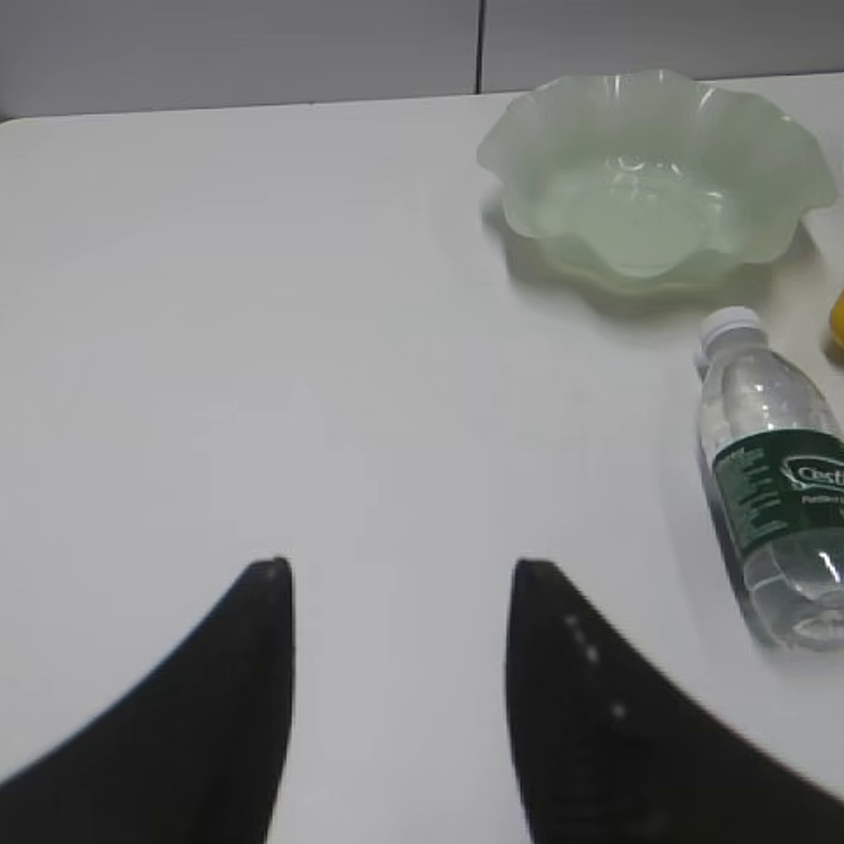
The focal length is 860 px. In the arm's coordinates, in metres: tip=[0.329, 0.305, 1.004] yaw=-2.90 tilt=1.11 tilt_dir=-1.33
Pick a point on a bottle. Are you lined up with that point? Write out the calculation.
Bottle: pixel (800, 509)
Going straight down, the gripper lands: below the picture
Gap right in the picture ≈ 0.172 m
Gap up in the picture ≈ 0.154 m
Picture right, in the arm's axes = (cos(yaw), sin(yaw)) = (cos(-2.90), sin(-2.90)) = (-0.971, -0.239)
Picture up, in the arm's axes = (-sin(yaw), cos(yaw)) = (0.239, -0.971)
Move = gap right * picture right + gap up * picture up = 0.172 * (-0.971, -0.239) + 0.154 * (0.239, -0.971) = (-0.130, -0.191) m
Goal = tip + move = (0.329, 0.305) + (-0.130, -0.191) = (0.199, 0.114) m
Length of the move = sqrt((-0.130)^2 + (-0.191)^2) = 0.231 m
Lined up (within 0.02 m)? 0.231 >= 0.02, so no
